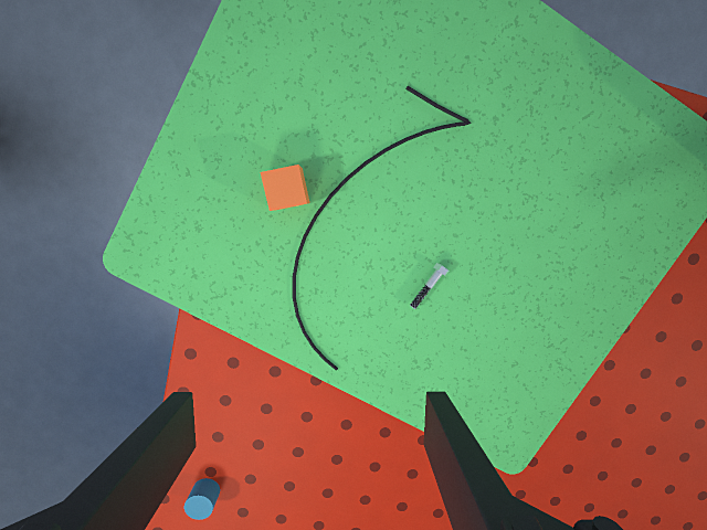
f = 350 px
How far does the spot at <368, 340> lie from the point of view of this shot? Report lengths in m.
0.339 metres
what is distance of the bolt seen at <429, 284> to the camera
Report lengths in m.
0.321 metres
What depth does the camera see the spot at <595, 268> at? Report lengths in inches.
13.2 inches
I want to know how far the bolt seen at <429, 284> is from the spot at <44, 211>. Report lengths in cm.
141.6 centimetres
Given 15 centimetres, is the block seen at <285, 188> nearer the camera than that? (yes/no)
No
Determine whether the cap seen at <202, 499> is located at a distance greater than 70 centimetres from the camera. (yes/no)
No
